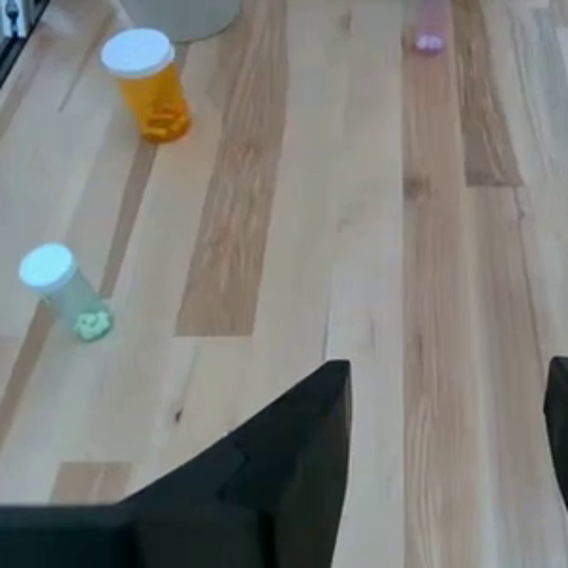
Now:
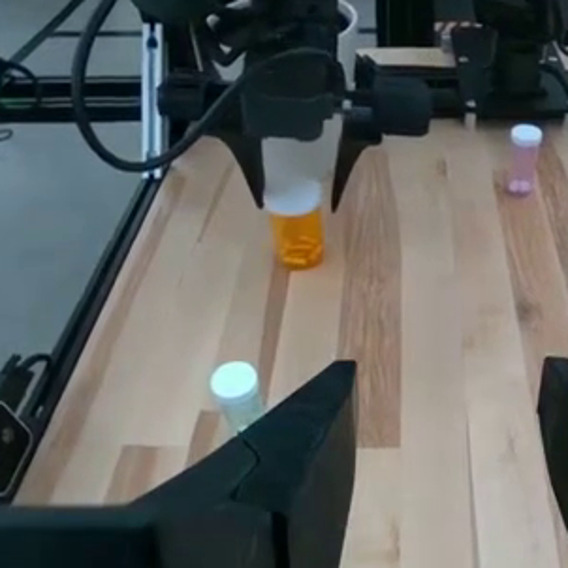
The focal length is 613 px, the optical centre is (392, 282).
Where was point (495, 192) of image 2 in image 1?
[402, 50]
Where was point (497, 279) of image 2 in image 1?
[388, 150]
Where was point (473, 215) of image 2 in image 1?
[372, 77]
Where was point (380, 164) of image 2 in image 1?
[278, 18]
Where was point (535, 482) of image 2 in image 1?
[392, 372]
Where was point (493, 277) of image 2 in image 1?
[384, 148]
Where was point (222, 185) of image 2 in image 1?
[94, 43]
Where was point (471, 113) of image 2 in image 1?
out of view
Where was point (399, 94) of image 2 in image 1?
moved
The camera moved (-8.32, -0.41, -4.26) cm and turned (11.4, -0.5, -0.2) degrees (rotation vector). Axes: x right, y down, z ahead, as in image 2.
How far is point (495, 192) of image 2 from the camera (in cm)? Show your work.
Same point in image 1: (402, 50)
Lens distortion: small
Corrected for the turn = (402, 50) rotated by (-11.4, 0.5, 0.2) degrees = (407, 181)
Parallax in x = 407 - 495 = -88 px
Pixels from centre = 407 - 392 = 15 px
Depth = (focal length * move right - pixels from centre * move ahead) / parallax = (613 * (-8.32) - 15 * (-4.26)) / (-88) = (-5100.16 - (-63.9)) / (-88) = -5036.26 / (-88) = 57.2 cm
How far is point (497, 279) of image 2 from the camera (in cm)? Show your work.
Same point in image 1: (388, 150)
Lens distortion: small
Corrected for the turn = (388, 150) rotated by (-11.4, 0.5, 0.2) degrees = (394, 274)
Parallax in x = 394 - 497 = -103 px
Pixels from centre = 394 - 392 = 2 px
Depth = (focal length * move right - pixels from centre * move ahead) / parallax = (613 * (-8.32) - 2 * (-4.26)) / (-103) = (-5100.16 - (-8.52)) / (-103) = -5091.64 / (-103) = 49.4 cm
